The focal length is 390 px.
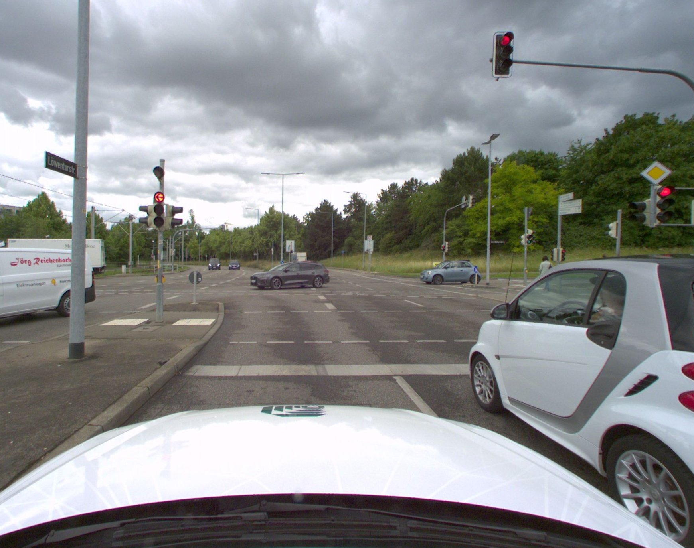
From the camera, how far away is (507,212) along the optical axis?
50.4 metres

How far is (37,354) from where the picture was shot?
16.7 feet

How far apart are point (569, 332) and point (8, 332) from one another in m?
9.86

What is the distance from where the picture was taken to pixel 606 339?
2.67 meters

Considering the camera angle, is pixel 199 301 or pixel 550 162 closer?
pixel 199 301

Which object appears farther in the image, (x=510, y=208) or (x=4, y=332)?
(x=510, y=208)

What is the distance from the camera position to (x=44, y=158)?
432 cm

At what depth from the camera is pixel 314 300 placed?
1421cm

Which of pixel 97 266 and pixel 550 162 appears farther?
pixel 550 162

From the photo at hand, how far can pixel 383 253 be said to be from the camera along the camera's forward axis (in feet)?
258

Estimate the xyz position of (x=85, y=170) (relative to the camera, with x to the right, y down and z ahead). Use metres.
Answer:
(-3.71, -1.44, 4.91)

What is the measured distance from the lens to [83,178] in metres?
4.97

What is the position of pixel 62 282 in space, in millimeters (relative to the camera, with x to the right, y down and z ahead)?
(-7679, 233, 9365)

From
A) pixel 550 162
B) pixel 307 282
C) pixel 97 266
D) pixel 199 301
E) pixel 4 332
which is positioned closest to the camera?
pixel 4 332

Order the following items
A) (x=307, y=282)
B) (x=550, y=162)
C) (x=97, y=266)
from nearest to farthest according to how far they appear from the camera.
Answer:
(x=97, y=266) < (x=307, y=282) < (x=550, y=162)

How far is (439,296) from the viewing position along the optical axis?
16239 millimetres

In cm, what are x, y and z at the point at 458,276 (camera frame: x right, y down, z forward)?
(663, 13, 2540)

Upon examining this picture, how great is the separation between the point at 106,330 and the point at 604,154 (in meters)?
60.3

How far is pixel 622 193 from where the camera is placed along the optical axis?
50.2m

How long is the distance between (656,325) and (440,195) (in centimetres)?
5974

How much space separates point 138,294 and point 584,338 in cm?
1762

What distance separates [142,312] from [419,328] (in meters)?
7.59

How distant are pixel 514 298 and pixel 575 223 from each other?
56128 millimetres
